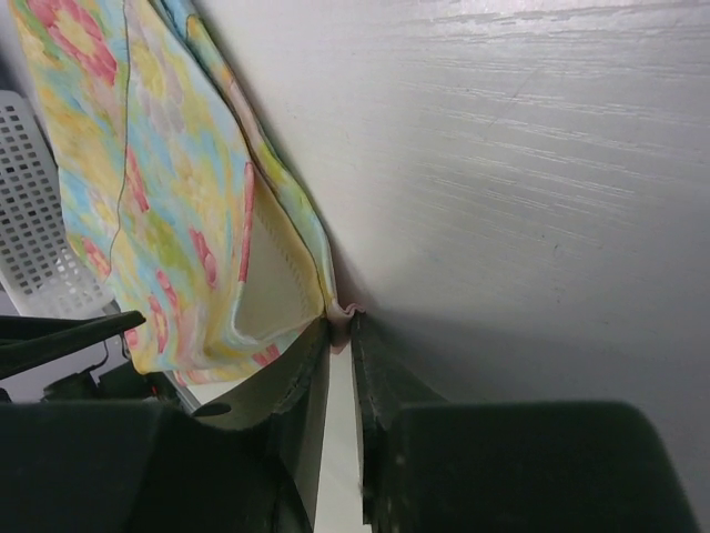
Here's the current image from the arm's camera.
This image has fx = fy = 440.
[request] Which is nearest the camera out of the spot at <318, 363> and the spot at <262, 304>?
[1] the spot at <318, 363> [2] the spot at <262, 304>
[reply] 1
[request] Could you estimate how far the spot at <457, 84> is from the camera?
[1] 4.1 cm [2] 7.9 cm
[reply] 2
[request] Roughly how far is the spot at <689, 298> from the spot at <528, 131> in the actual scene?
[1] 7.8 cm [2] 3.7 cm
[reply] 2
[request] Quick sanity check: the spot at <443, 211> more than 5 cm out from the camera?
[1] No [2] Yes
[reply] 2
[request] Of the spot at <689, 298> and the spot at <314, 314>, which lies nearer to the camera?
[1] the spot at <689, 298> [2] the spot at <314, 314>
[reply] 1
